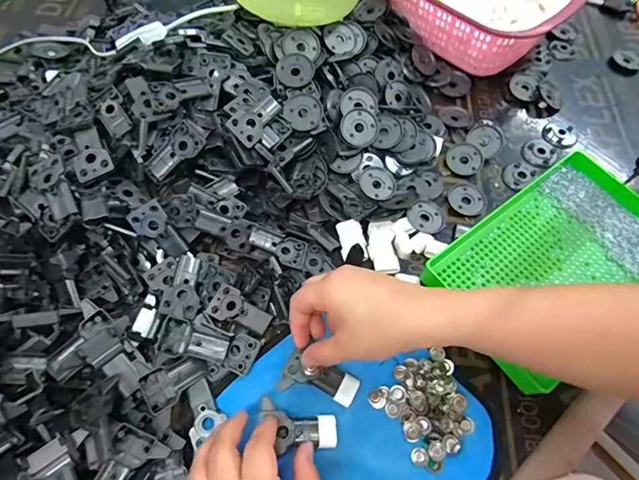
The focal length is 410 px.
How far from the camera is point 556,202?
1.497ft

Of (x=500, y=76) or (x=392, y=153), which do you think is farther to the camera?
(x=500, y=76)

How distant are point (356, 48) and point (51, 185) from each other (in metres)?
0.371

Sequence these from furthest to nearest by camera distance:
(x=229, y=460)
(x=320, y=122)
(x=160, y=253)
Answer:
(x=320, y=122)
(x=160, y=253)
(x=229, y=460)

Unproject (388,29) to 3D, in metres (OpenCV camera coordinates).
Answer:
(0.092, -0.281, 0.546)

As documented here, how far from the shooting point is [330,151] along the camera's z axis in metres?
0.473

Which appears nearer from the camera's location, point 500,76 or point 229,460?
point 229,460

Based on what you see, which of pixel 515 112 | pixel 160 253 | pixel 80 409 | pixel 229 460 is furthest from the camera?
pixel 515 112

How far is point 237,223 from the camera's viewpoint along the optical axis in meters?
0.413

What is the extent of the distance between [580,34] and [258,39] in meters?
0.485

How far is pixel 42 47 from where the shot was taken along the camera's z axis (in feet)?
1.715

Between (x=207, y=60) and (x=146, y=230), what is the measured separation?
18.6 centimetres

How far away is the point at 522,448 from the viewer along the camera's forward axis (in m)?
0.356

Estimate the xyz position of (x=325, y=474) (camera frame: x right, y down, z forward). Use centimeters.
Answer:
(0.5, 19.3, 33.8)

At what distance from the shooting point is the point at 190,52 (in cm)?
43.4

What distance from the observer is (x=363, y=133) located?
0.464 m

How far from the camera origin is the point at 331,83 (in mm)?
475

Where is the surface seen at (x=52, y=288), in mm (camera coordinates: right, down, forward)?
(-250, 45, 383)

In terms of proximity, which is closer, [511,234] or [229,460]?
[229,460]

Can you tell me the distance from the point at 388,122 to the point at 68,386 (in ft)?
1.354

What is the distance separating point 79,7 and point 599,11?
80.5 cm

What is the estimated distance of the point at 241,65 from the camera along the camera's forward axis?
1.436 ft

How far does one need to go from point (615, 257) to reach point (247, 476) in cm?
41.3
